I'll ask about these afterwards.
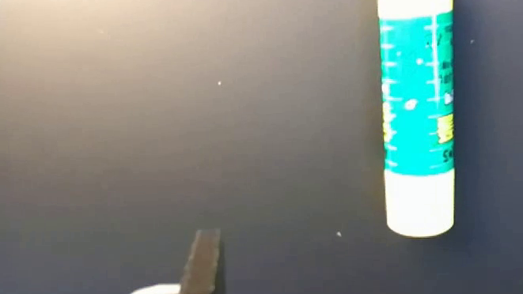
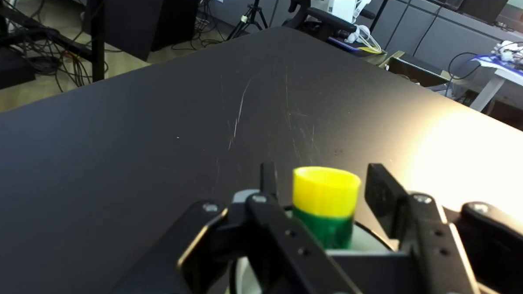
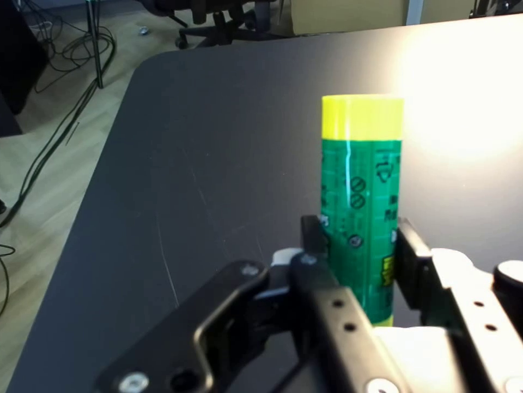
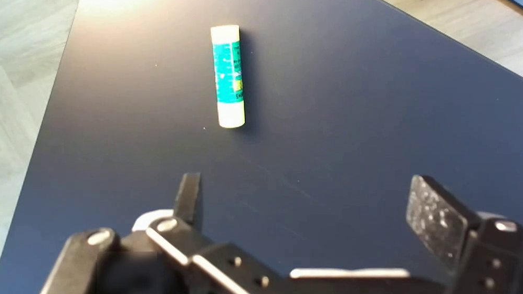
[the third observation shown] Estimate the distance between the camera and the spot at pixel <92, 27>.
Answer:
91.4 in
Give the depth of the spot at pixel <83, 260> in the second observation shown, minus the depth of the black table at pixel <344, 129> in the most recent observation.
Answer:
-10.4 in
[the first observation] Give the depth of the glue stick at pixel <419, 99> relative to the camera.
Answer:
9.6 in
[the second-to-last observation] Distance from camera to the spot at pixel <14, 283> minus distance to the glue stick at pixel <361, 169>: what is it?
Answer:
51.3 in
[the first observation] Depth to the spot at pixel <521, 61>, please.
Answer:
10.8 in
